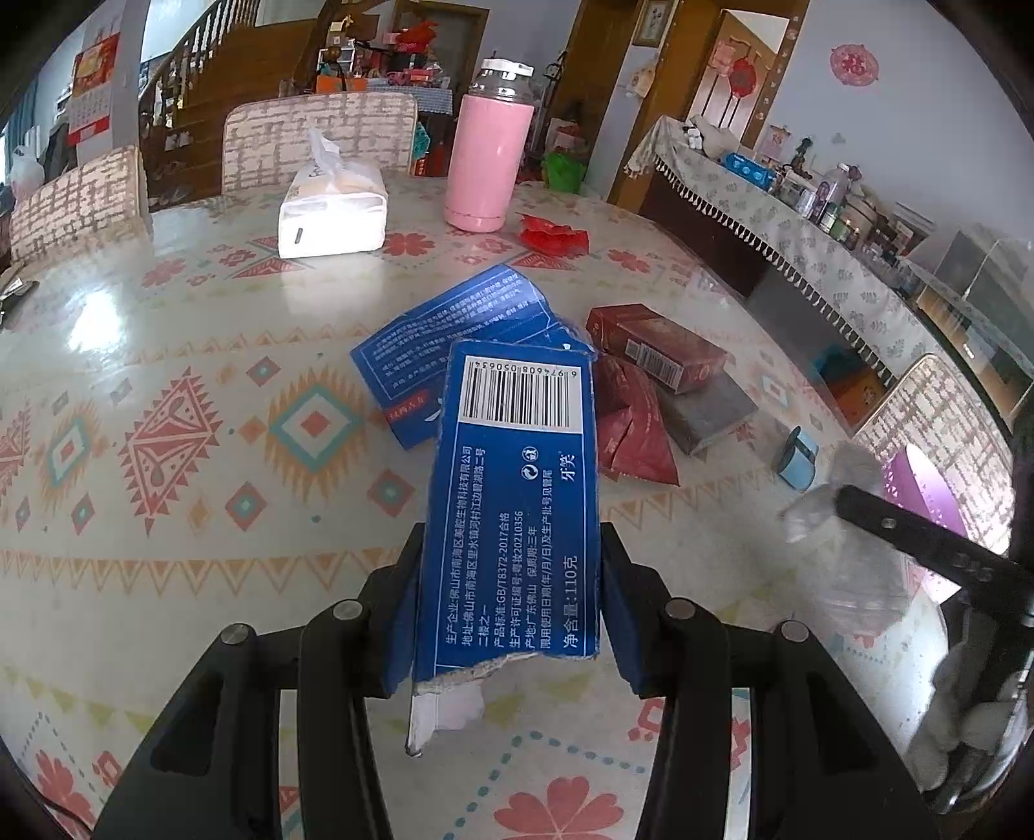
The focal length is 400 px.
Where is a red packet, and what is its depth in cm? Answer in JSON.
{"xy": [554, 240], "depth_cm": 37.1}
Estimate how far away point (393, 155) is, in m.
0.64
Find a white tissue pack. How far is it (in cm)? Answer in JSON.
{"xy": [335, 205], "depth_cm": 25.9}
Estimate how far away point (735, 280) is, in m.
1.48
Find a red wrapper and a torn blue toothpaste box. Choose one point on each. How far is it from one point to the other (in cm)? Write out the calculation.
Red wrapper: pixel (630, 430), depth ≈ 19.1 cm
Torn blue toothpaste box: pixel (511, 543), depth ≈ 9.7 cm
Difference across the image ≈ 6.5 cm
Depth difference = 19.1 - 9.7 = 9.4 cm
Total distance = √(difference across the image² + depth difference²) = √(6.5² + 9.4²) = 11.4 cm
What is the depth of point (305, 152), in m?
0.57
